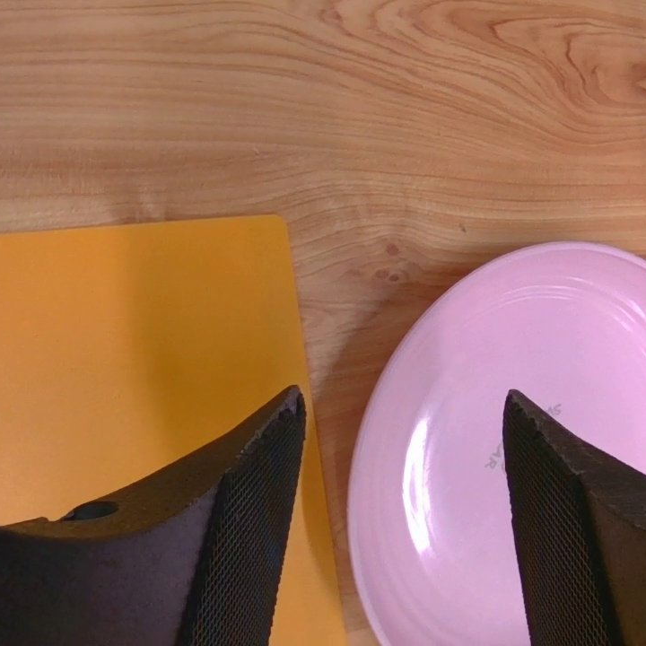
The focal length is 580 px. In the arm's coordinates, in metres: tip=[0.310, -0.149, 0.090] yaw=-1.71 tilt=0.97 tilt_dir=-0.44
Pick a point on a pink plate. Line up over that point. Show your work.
Pink plate: pixel (566, 324)
Where the gripper would land: (321, 384)
Offset right in the picture ≈ 0.106 m
Offset up in the picture ≈ 0.025 m
Picture right, in the arm's axes = (cos(yaw), sin(yaw)) = (cos(-1.71), sin(-1.71)) = (-0.139, -0.990)
Picture up, in the arm's axes = (-sin(yaw), cos(yaw)) = (0.990, -0.139)
Move = offset right × picture right + offset up × picture up = 0.106 × (-0.139, -0.990) + 0.025 × (0.990, -0.139) = (0.010, -0.108) m
Target = tip + move = (0.310, -0.149) + (0.010, -0.108) = (0.320, -0.257) m
Length of the move = √(0.010² + (-0.108)²) = 0.108 m
Lined up before the move (within 0.02 m)? 0.108 ≥ 0.02, so no
